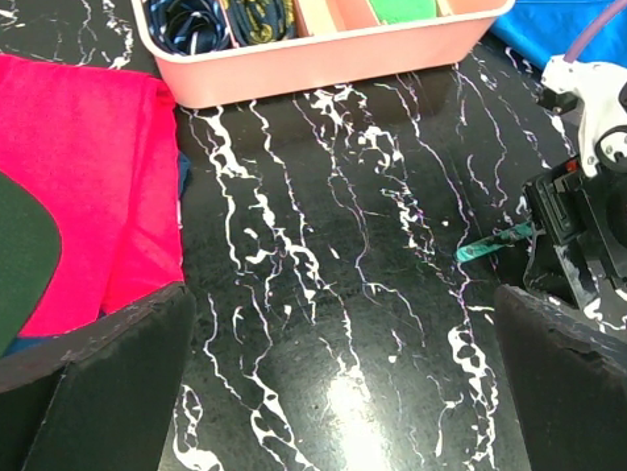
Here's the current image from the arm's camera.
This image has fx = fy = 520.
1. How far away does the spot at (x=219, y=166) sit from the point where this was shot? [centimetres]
43.1 cm
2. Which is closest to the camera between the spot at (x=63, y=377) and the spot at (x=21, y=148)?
the spot at (x=63, y=377)
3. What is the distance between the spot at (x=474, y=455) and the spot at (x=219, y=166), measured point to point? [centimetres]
30.5 cm
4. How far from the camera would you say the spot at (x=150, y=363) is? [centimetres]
11.8 cm
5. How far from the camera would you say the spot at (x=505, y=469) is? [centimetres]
38.5 cm
